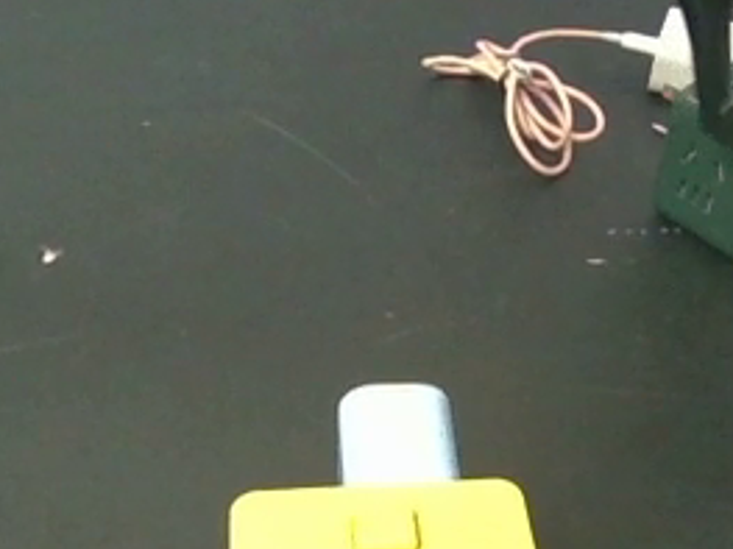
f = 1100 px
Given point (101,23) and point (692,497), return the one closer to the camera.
Point (692,497).
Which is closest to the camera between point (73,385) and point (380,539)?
Point (380,539).
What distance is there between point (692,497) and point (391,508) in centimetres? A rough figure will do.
15 centimeters.
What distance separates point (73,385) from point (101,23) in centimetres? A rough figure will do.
24 centimeters.
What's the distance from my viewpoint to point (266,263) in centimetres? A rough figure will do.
41 centimeters.
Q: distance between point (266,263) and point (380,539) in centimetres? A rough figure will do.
22 centimeters.
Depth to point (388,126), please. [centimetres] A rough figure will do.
48 centimeters.
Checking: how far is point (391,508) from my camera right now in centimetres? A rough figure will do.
21 centimeters.
